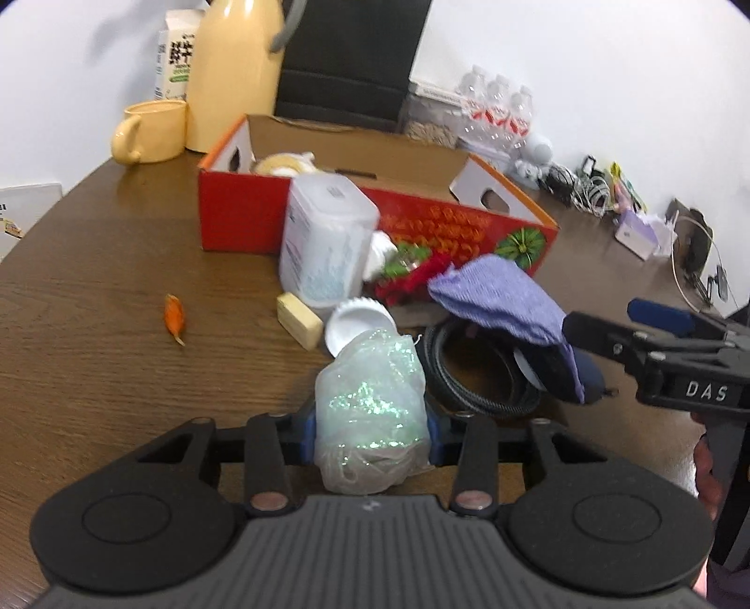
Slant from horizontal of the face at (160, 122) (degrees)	90
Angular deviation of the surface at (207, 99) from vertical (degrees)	4
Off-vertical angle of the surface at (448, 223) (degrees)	3
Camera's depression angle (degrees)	39
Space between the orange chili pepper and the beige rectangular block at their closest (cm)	6
